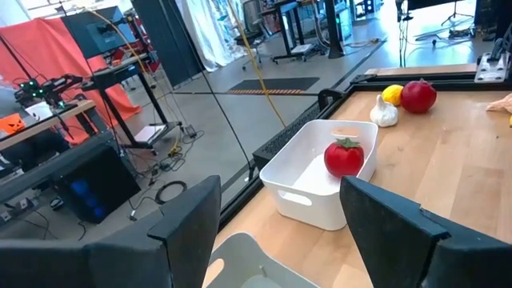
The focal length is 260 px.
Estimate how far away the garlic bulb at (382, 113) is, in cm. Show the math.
Real size ~ 5.6 cm
Edges: (374, 106), (395, 123)
Size in the image = sqrt((395 - 374)**2 + (123 - 106)**2) = 27 px
Depth = focal length * real size / size in the image = 260 * 5.6 / 27 = 53.9 cm
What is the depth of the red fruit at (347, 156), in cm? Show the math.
Real size ~ 6.0 cm
Edges: (324, 160), (363, 155)
Size in the image = sqrt((363 - 324)**2 + (160 - 155)**2) = 39 px
Depth = focal length * real size / size in the image = 260 * 6.0 / 39 = 40.0 cm
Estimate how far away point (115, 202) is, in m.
2.322
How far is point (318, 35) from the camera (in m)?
4.699
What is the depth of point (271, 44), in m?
5.306
